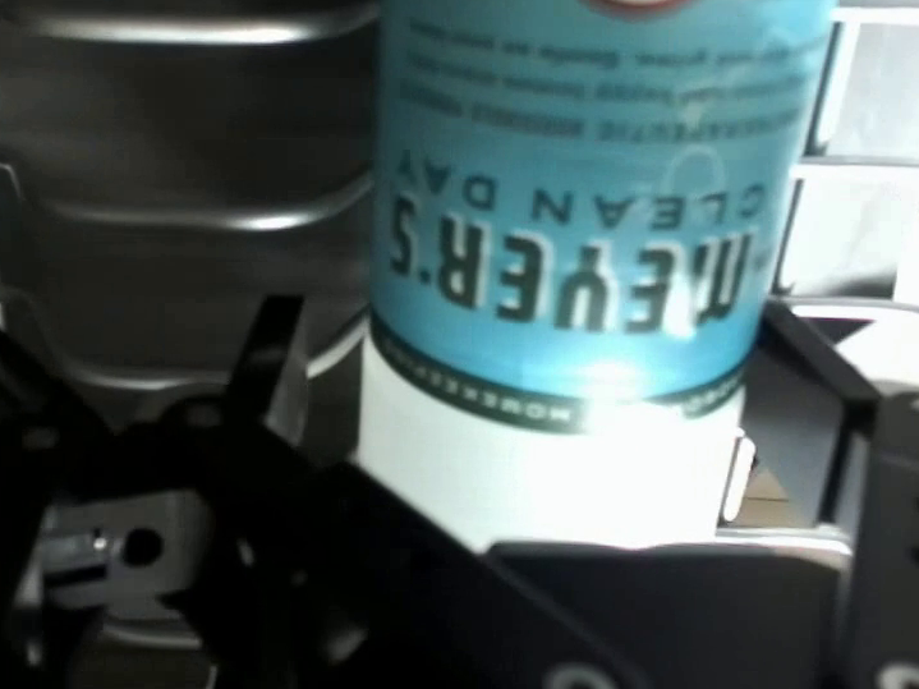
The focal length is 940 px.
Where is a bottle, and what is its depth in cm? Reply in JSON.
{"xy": [584, 129], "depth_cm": 11.8}
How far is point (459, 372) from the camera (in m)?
0.137
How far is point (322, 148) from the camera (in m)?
0.187
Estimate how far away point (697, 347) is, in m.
0.132
